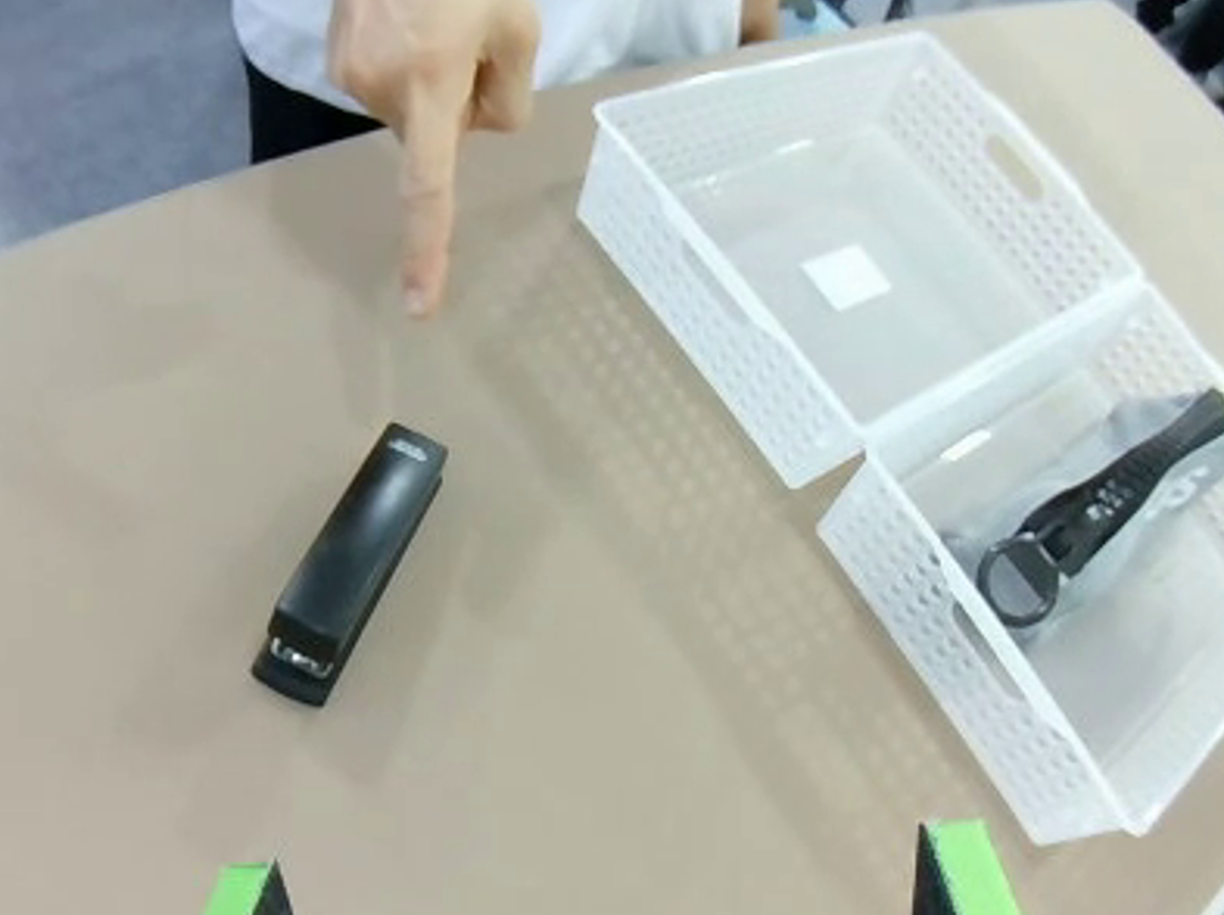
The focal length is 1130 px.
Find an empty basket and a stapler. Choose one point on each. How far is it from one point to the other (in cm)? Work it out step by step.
Empty basket: pixel (680, 290), depth ≈ 54.6 cm
Stapler: pixel (353, 564), depth ≈ 42.1 cm
Offset in the image plane ≈ 19.8 cm
Depth offset = 54.6 - 42.1 = 12.5 cm
Straight-line distance = √(offset in the image plane² + depth offset²) = √(19.8² + 12.5²) = 23.4 cm
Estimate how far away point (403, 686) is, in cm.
45.8
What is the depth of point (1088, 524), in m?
0.48
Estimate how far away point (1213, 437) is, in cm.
52.1
